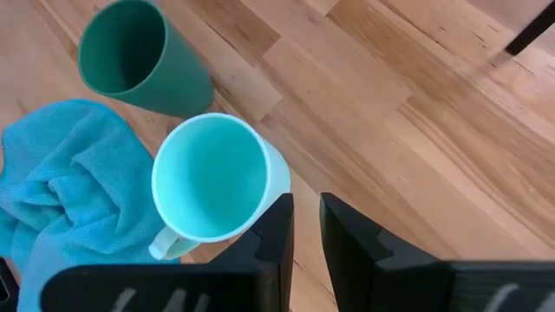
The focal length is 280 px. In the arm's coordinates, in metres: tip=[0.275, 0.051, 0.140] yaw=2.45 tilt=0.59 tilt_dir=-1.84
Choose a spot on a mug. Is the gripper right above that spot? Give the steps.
Mug: at (217, 177)
Where the gripper would land: (339, 206)
Error right in the image ≈ -0.113 m
Error up in the image ≈ 0.026 m
Image right, in the arm's axes = (cos(yaw), sin(yaw)) = (cos(2.45), sin(2.45)) = (-0.770, 0.638)
Image up, in the arm's axes = (-sin(yaw), cos(yaw)) = (-0.638, -0.770)
Move = error right × image right + error up × image up = -0.113 × (-0.770, 0.638) + 0.026 × (-0.638, -0.770) = (0.070, -0.092) m
Goal = tip + move = (0.275, 0.051) + (0.070, -0.092) = (0.345, -0.041) m
Length of the move = √(0.070² + (-0.092)²) = 0.116 m
Lined up (within 0.02 m)? 0.116 ≥ 0.02, so no
